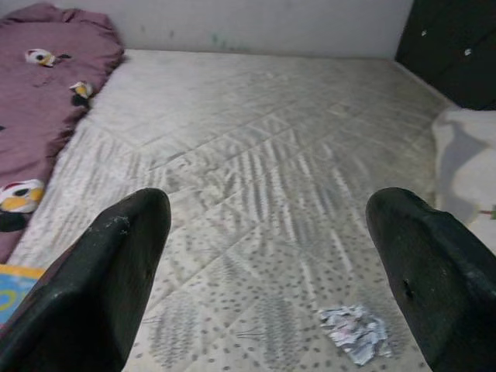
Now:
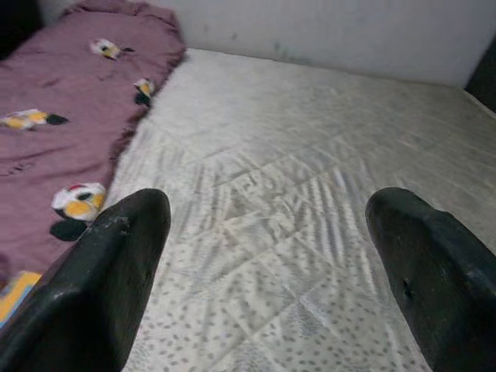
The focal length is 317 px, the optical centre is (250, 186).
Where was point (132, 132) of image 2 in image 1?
[71, 131]
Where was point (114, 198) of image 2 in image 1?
[53, 191]
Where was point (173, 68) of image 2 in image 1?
[112, 70]
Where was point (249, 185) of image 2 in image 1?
[184, 165]
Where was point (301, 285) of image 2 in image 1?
[227, 241]
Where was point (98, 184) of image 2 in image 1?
[35, 180]
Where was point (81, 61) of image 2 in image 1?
[16, 72]
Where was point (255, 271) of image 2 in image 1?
[185, 235]
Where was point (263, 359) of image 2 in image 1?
[189, 304]
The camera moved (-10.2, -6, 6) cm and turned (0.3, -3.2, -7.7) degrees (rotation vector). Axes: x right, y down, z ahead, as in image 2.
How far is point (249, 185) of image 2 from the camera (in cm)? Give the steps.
Match in image 1: (184, 165)
Lens distortion: small
With the camera's turn undone = (184, 165) rotated by (-0.3, 3.2, 7.7) degrees = (205, 159)
Shift in x = 205 - 249 = -44 px
Pixels from centre = 205 - 250 = -45 px
Depth = (focal length · move right - pixels from centre · move ahead) / shift = (317 · (-10.2) - (-45) · 6) / (-44) = (-3233.4 - (-270)) / (-44) = -2963.4 / (-44) = 67.4 cm
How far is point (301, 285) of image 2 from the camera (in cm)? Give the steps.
Match in image 1: (227, 241)
Lens distortion: small
With the camera's turn undone = (227, 241) rotated by (-0.3, 3.2, 7.7) degrees = (237, 240)
Shift in x = 237 - 301 = -64 px
Pixels from centre = 237 - 250 = -13 px
Depth = (focal length · move right - pixels from centre · move ahead) / shift = (317 · (-10.2) - (-13) · 6) / (-64) = (-3233.4 - (-78)) / (-64) = -3155.4 / (-64) = 49.3 cm
